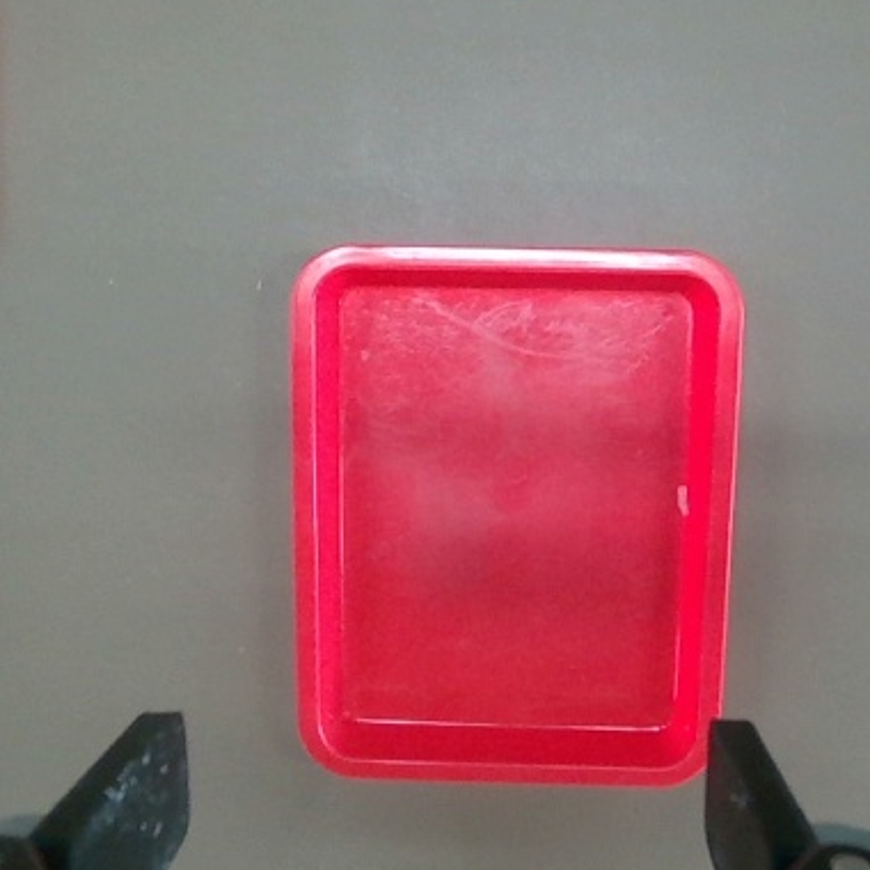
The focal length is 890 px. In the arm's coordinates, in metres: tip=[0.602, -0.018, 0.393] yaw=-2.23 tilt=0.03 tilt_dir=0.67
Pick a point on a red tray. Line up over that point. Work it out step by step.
Red tray: pixel (516, 413)
Going straight down, the gripper lands at: (511, 442)
Error right in the image ≈ 0.004 m
Error up in the image ≈ 0.018 m
Image right, in the arm's axes = (cos(yaw), sin(yaw)) = (cos(-2.23), sin(-2.23)) = (-0.612, -0.790)
Image up, in the arm's axes = (-sin(yaw), cos(yaw)) = (0.790, -0.612)
Move = error right × image right + error up × image up = 0.004 × (-0.612, -0.790) + 0.018 × (0.790, -0.612) = (0.012, -0.014) m
Goal = tip + move = (0.602, -0.018) + (0.012, -0.014) = (0.614, -0.032) m
Length of the move = √(0.012² + (-0.014)²) = 0.018 m
Lined up before the move (within 0.02 m)? 0.018 < 0.02, so yes
